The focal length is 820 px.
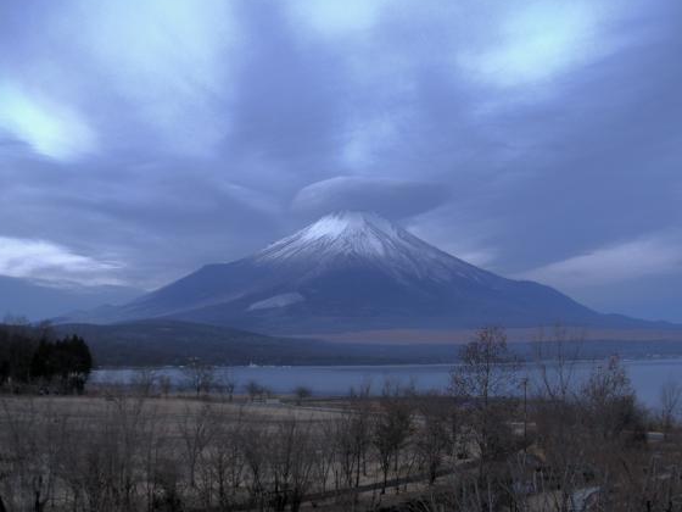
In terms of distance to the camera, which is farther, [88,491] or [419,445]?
[419,445]

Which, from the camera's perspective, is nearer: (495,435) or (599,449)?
(599,449)

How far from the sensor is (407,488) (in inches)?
1191

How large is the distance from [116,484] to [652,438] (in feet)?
81.0

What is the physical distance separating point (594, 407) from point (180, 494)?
1265cm

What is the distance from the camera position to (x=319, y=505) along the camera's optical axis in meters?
25.9

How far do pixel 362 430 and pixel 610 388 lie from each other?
9.32 m

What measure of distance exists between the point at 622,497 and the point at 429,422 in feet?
81.4

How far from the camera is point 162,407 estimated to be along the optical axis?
196ft

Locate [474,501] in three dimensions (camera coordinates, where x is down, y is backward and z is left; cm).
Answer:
(236, -783, -128)

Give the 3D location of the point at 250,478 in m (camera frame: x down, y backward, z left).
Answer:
(7.11, -26.17, 2.90)

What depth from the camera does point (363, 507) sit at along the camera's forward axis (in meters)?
26.1

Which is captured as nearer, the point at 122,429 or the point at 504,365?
the point at 122,429

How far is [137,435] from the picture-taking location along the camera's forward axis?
22851 millimetres

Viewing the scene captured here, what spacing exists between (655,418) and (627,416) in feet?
26.9

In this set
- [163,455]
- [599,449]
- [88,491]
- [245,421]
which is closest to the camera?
[599,449]

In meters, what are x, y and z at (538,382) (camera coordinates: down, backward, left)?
(5.37, -34.70, -8.42)

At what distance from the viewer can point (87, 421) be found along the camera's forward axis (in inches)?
1100

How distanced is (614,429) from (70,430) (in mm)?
16281

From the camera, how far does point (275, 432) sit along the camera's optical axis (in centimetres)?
2937

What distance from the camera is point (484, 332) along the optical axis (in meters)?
31.3

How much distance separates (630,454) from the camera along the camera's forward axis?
1824 centimetres

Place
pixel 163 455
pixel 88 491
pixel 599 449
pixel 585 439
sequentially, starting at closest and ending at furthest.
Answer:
pixel 599 449 → pixel 585 439 → pixel 88 491 → pixel 163 455
